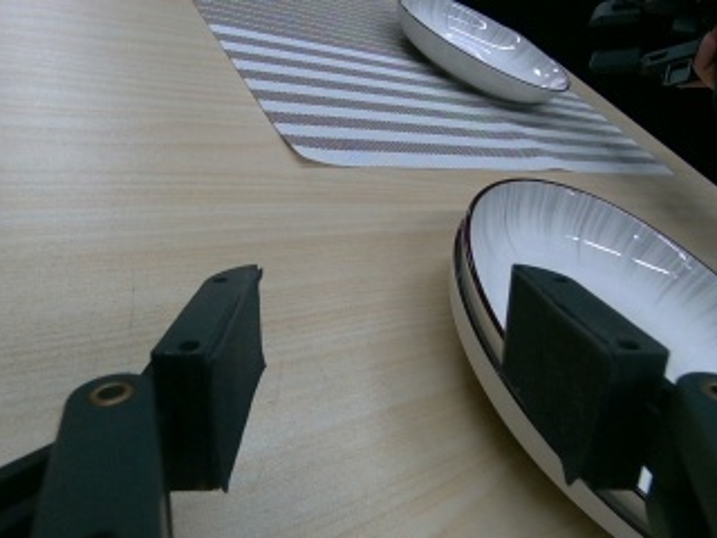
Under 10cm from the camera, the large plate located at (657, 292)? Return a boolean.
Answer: false
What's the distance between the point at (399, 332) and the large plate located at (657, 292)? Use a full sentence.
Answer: Measured in 3D, the distance from the point at (399, 332) to the large plate located at (657, 292) is 15.5cm.
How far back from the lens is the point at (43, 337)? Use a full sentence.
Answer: Seen from the camera, the point at (43, 337) lies at a depth of 12.8cm.
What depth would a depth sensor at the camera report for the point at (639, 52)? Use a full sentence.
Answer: From where the picture was taken, the point at (639, 52) is about 45.0cm away.
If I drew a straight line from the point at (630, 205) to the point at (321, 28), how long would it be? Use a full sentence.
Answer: The straight-line distance between the point at (630, 205) and the point at (321, 28) is 28.5cm.
